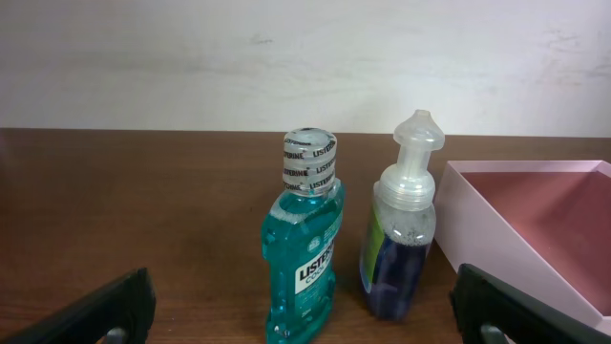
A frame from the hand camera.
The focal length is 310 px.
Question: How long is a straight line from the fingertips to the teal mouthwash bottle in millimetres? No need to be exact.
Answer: approximately 86mm

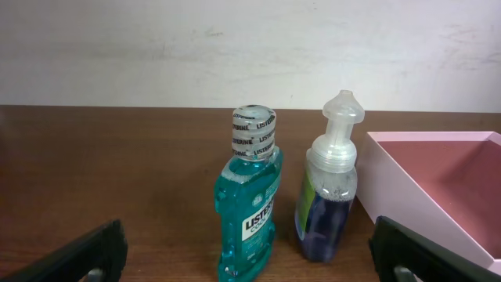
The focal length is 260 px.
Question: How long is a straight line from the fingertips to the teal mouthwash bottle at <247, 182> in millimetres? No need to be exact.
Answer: approximately 86mm

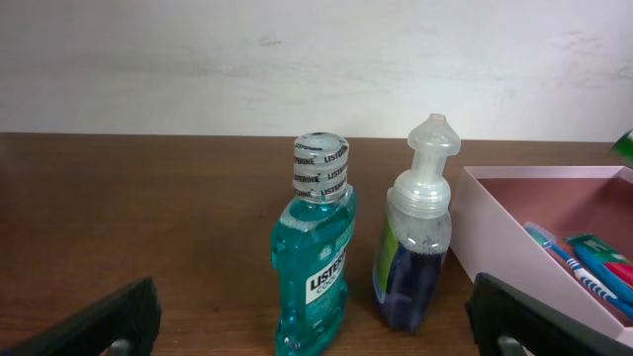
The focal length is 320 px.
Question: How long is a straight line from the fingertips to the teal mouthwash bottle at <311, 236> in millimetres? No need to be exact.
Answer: approximately 86mm

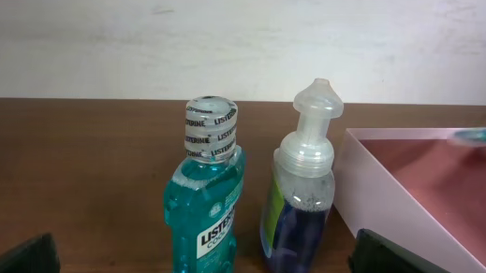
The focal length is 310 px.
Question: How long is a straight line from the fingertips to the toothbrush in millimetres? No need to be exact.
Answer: approximately 412mm

